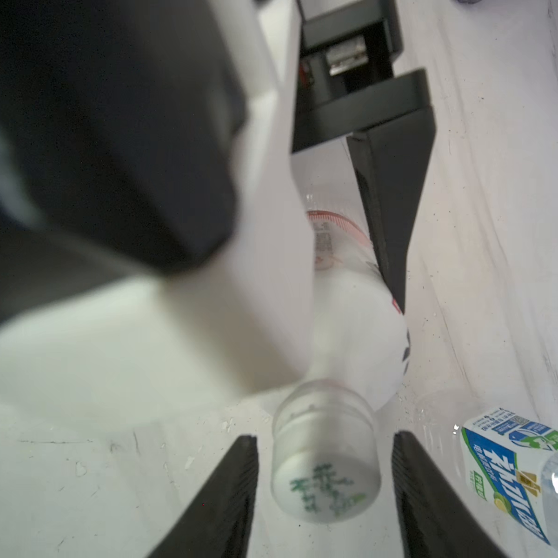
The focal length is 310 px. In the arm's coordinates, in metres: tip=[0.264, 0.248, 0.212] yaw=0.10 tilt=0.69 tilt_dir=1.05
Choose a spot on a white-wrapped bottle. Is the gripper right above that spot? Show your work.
White-wrapped bottle: at (355, 310)
Spot straight below the gripper: (325, 451)
Offset right in the image ≈ 0.015 m
Offset up in the image ≈ 0.040 m
Image right, in the arm's axes = (cos(yaw), sin(yaw)) = (cos(0.10), sin(0.10)) = (0.995, 0.100)
Image up, in the arm's axes = (-sin(yaw), cos(yaw)) = (-0.100, 0.995)
Move = offset right × image right + offset up × image up = 0.015 × (0.995, 0.100) + 0.040 × (-0.100, 0.995) = (0.011, 0.041) m
New position = tip + move = (0.264, 0.248) + (0.011, 0.041) = (0.275, 0.289) m
Length of the move = √(0.011² + 0.041²) = 0.042 m
Lined up (within 0.02 m)? 0.042 ≥ 0.02, so no
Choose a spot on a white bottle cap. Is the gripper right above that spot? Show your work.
White bottle cap: at (325, 477)
Spot straight below the gripper: (325, 451)
Offset right in the image ≈ -0.007 m
Offset up in the image ≈ 0.000 m
Image right, in the arm's axes = (cos(yaw), sin(yaw)) = (cos(0.10), sin(0.10)) = (0.995, 0.100)
Image up, in the arm's axes = (-sin(yaw), cos(yaw)) = (-0.100, 0.995)
Move = offset right × image right + offset up × image up = -0.007 × (0.995, 0.100) + 0.000 × (-0.100, 0.995) = (-0.007, -0.001) m
New position = tip + move = (0.264, 0.248) + (-0.007, -0.001) = (0.257, 0.247) m
Length of the move = √((-0.007)² + (-0.001)²) = 0.007 m
Lined up (within 0.02 m)? 0.007 < 0.02, so yes
